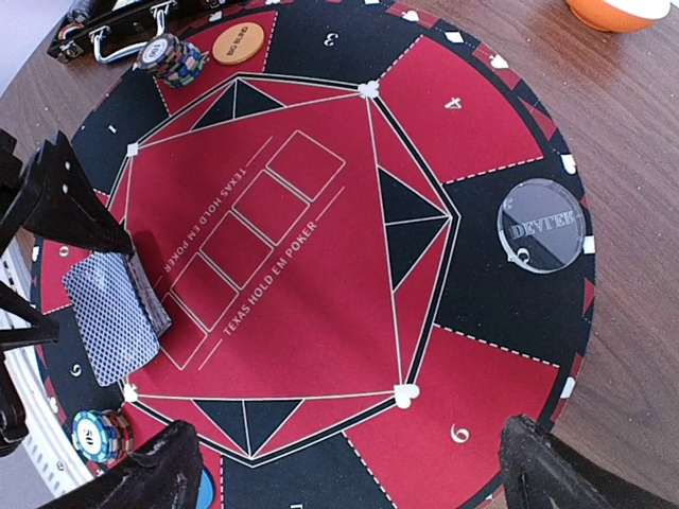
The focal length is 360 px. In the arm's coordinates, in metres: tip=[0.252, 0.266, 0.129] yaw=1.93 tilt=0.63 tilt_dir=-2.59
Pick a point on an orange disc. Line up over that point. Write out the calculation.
Orange disc: pixel (239, 42)
Going straight down, the gripper lands at: (377, 383)
Error right in the image ≈ -0.107 m
Error up in the image ≈ 0.270 m
Image right, in the arm's axes = (cos(yaw), sin(yaw)) = (cos(1.93), sin(1.93)) = (-0.352, 0.936)
Image up, in the arm's axes = (-sin(yaw), cos(yaw)) = (-0.936, -0.352)
Move = error right · image right + error up · image up = -0.107 · (-0.352, 0.936) + 0.270 · (-0.936, -0.352) = (-0.215, -0.195) m
New position = tip + move = (0.252, 0.266) + (-0.215, -0.195) = (0.037, 0.071) m
Length of the move = √((-0.215)² + (-0.195)²) = 0.290 m
Lined up before moving (within 0.02 m)? 0.290 ≥ 0.02, so no
